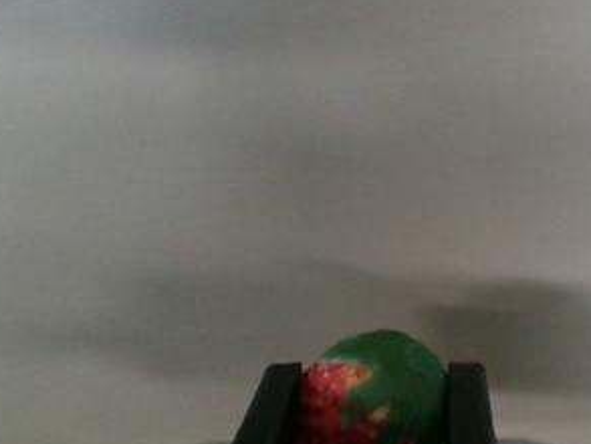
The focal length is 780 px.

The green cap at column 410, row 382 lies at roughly 15 centimeters from the camera.
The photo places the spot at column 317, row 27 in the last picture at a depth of 18 centimeters.
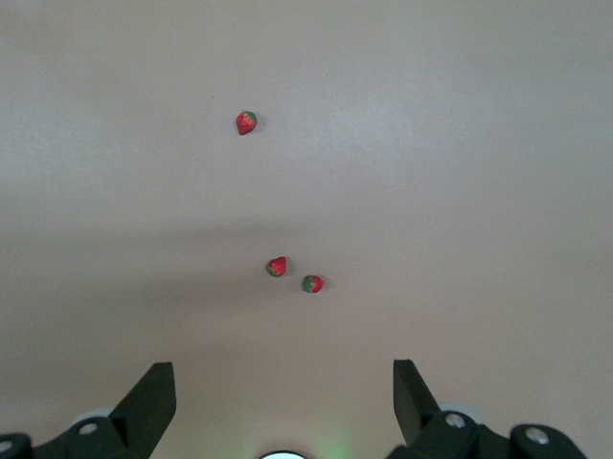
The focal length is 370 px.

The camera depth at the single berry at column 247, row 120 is 60 centimeters.
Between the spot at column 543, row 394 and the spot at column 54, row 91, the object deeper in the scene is the spot at column 543, row 394.
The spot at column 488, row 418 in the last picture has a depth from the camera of 72 centimeters.
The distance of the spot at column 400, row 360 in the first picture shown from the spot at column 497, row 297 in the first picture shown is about 4 centimeters.
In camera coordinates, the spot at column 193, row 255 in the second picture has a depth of 66 centimeters.
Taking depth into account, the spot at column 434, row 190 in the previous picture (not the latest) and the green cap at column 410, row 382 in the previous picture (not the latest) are 5 centimeters apart.
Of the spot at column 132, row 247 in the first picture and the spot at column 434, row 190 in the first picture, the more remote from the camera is the spot at column 132, row 247 in the first picture.
